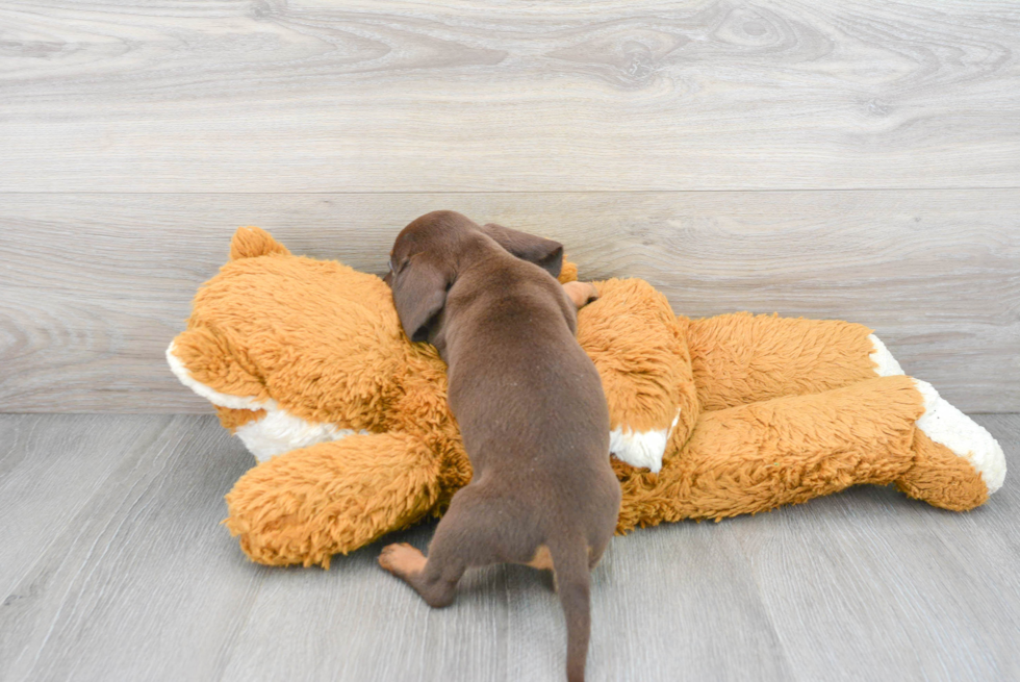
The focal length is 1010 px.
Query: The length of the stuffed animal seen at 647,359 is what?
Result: 64 centimetres
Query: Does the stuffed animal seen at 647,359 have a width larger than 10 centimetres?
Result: Yes
